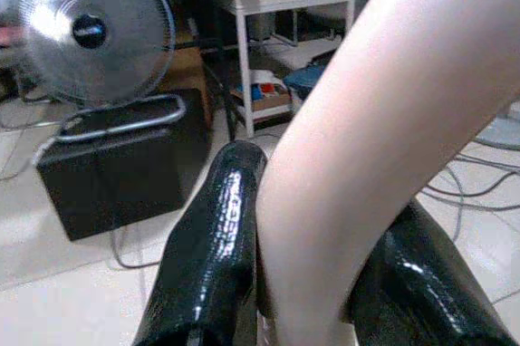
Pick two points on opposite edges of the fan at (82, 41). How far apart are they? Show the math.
Physical size ≈ 38.9 cm
Edge pixels: (24, 48), (174, 30)
Size in pixels = √((174 − 24)² + (48 − 30)²) = 151 px
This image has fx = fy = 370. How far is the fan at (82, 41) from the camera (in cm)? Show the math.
Depth = focal length × physical size ÷ size in pixels = 370 × 38.9 ÷ 151 = 95.3 cm
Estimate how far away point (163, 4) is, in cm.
100.3
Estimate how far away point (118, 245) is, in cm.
105.0
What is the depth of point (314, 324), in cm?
6.7
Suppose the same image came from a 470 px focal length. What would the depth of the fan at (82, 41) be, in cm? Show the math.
Depth = focal length × physical size ÷ size in pixels = 470 × 38.9 ÷ 151 = 121.1 cm
